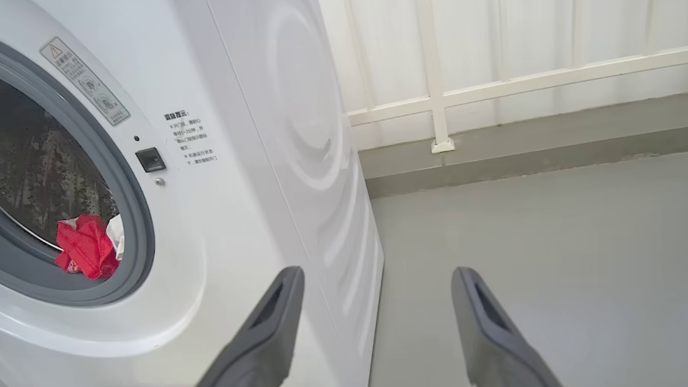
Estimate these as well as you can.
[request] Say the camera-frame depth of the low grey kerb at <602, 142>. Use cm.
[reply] 103.9 centimeters
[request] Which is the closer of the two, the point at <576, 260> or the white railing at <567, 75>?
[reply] the point at <576, 260>
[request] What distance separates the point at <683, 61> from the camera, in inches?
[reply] 40.6 inches
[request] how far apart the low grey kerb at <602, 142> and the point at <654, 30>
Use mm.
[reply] 323 millimeters
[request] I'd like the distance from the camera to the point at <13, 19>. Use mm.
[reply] 337 millimeters
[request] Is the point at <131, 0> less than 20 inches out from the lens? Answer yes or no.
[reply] yes
